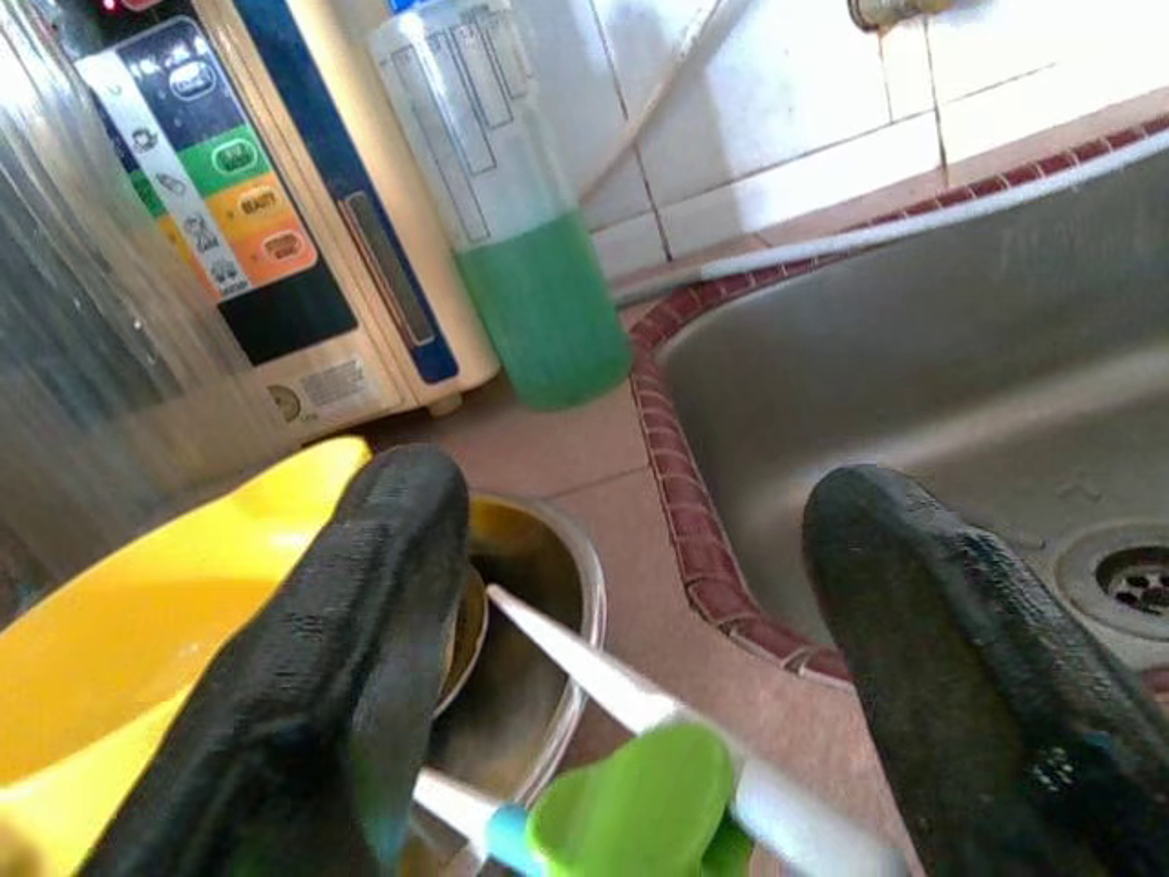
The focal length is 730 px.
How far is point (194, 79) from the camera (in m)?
0.28
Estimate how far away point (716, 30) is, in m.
0.45
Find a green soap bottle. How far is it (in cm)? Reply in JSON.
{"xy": [452, 63], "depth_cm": 27.9}
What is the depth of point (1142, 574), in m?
0.36
